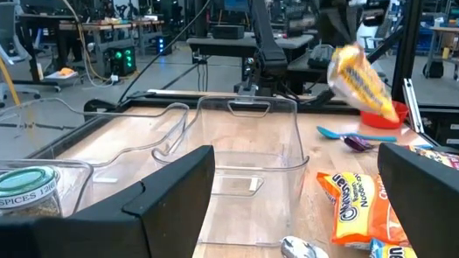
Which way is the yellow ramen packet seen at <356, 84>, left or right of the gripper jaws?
right
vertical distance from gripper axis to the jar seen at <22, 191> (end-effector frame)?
86 millimeters down
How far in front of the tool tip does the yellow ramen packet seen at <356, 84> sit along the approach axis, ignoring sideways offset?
309 millimeters
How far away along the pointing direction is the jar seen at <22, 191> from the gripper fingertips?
87 millimeters
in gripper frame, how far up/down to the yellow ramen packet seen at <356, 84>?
62 millimeters down
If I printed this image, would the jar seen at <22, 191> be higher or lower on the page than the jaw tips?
lower
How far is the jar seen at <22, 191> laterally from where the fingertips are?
205 millimeters left
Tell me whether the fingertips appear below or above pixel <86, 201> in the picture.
above
